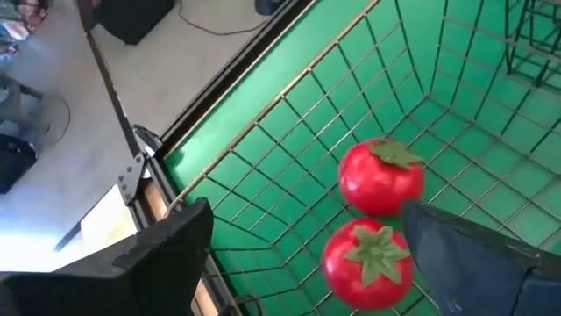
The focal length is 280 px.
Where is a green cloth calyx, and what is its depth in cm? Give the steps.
Pixel: (377, 254)
Endpoints: (344, 255), (406, 257)
Apparent span = sqrt((406 - 344)^2 + (257 - 255)^2) = 62 px
Real span ≈ 4.3 cm
Distance = focal length * real span / apparent span = 280 * 4.3 / 62 = 19.4 cm
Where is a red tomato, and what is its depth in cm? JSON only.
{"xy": [377, 297], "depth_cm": 20.0}
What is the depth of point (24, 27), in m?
3.117
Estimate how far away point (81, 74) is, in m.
2.549
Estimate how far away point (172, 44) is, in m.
2.133
